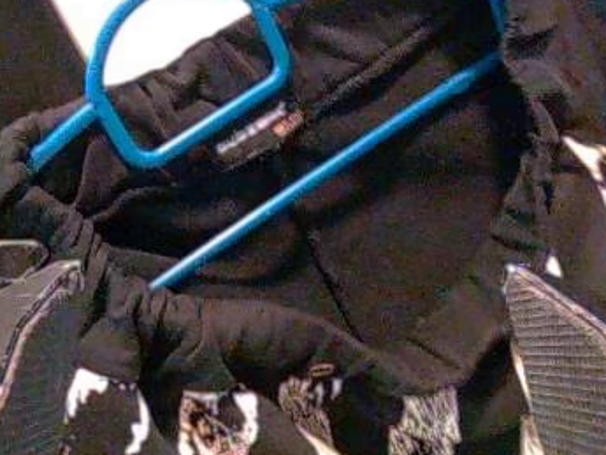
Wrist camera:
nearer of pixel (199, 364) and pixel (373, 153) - Pixel (199, 364).
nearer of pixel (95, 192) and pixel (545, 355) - Pixel (545, 355).
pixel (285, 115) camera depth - 30.2 centimetres.
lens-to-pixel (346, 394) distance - 28.8 centimetres.
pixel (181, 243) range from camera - 31.7 centimetres.
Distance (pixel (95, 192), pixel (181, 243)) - 4.4 centimetres.
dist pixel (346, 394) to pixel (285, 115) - 11.6 centimetres.
